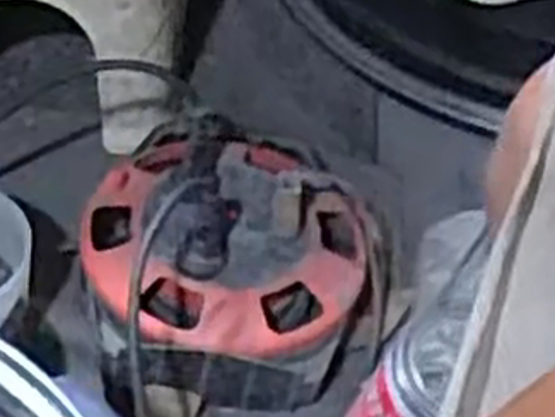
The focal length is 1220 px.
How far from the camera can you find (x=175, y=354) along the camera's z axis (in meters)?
0.834

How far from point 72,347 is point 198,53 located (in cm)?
38.3

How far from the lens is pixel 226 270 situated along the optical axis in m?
0.844

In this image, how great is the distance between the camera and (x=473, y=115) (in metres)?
1.127

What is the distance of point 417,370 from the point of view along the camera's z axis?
0.778 meters

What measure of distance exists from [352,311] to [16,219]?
0.244 m

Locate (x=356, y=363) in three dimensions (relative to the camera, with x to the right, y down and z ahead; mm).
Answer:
(56, 113, 908)

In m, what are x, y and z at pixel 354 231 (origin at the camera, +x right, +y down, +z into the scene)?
(0.054, 0.018, 0.916)

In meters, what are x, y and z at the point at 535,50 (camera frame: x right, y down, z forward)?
(0.213, -0.131, 1.115)

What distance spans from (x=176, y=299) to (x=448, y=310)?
0.184m

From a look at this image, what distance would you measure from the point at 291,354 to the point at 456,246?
0.510 feet

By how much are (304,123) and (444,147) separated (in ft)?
0.396

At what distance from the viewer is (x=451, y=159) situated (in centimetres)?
109.9

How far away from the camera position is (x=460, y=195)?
3.539 ft

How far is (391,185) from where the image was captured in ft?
3.512

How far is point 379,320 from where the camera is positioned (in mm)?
932

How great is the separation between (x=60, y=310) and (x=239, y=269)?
0.480ft

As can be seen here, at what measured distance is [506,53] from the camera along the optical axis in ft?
3.660
